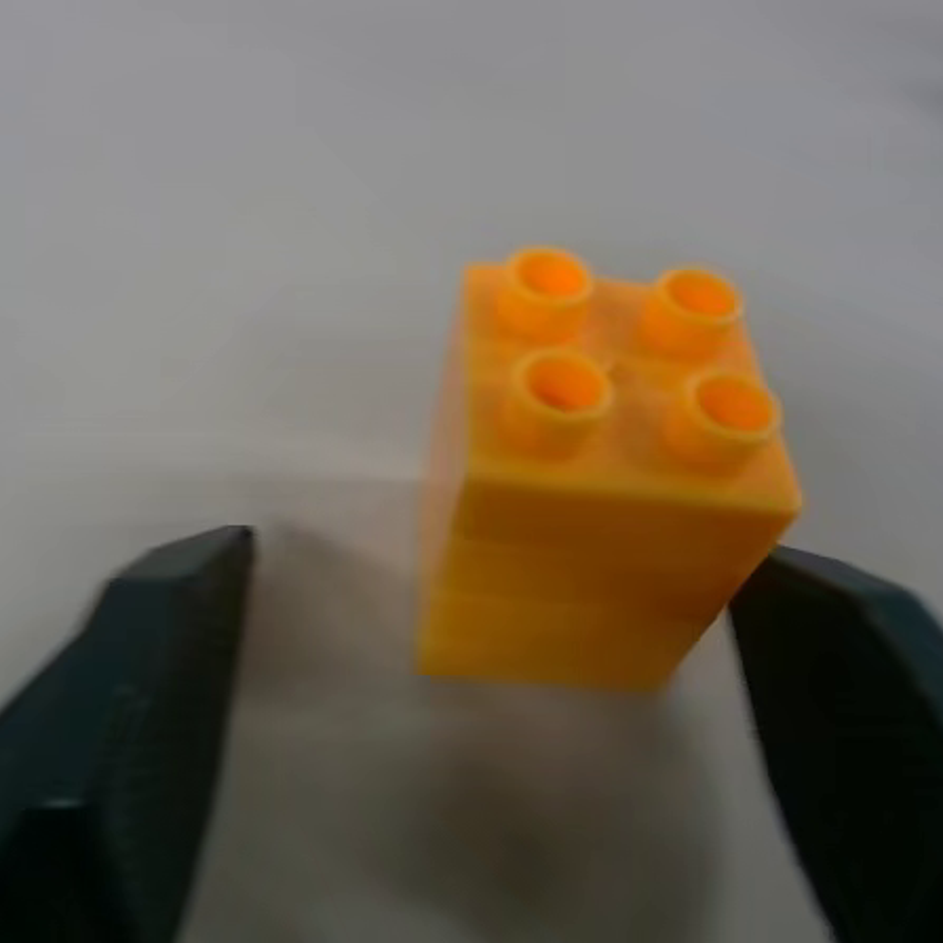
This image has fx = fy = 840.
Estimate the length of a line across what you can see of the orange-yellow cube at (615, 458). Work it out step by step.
Real span ≈ 4.7 cm
Opposite edges: (597, 686), (629, 283)
Span in pixels = √((629 - 597)² + (686 - 283)²) = 404 px
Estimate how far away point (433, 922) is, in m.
0.082
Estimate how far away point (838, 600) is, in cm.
7.9
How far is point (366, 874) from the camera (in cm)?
8.4
